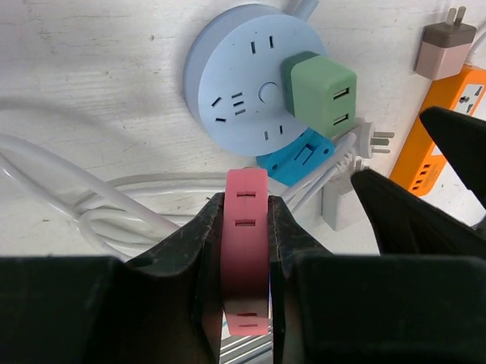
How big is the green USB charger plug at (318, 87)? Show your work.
Physical size ≈ 4.8 cm
Edges: (318, 55), (318, 132)
Size in the image = 132 − 55 = 77 px
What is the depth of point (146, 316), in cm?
3.8
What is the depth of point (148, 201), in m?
0.26
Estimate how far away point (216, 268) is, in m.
0.07
